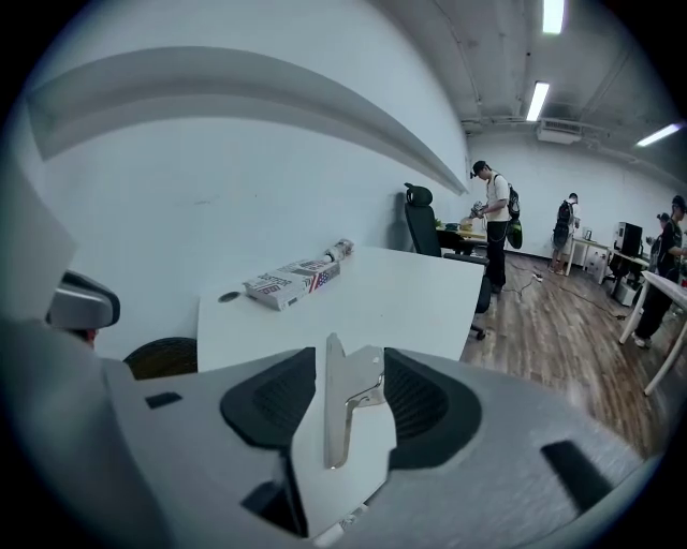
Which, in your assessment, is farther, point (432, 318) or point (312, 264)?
point (312, 264)

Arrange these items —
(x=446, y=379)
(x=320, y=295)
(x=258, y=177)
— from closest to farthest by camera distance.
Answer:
(x=446, y=379) < (x=320, y=295) < (x=258, y=177)

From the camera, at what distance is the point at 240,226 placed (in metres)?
0.483

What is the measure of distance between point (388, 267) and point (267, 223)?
18.27 inches

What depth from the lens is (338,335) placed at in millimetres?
268

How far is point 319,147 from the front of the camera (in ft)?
2.018

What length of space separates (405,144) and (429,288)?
4.083ft

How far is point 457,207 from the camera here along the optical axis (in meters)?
3.040

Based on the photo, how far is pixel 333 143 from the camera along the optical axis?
659 millimetres

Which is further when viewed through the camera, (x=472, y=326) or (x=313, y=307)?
(x=472, y=326)

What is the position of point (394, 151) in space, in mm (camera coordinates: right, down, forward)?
(373, -888, 1019)

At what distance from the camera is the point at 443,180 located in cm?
205.6

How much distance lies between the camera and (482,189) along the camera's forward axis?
118.64 inches

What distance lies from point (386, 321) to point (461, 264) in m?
0.457

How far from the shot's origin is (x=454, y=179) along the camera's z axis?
2.164 meters

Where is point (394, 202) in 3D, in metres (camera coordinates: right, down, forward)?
(0.372, -0.510, 1.121)

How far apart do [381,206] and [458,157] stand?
100.24 inches

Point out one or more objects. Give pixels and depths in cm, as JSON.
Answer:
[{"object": "metal clip", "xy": [335, 397], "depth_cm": 16.0}]
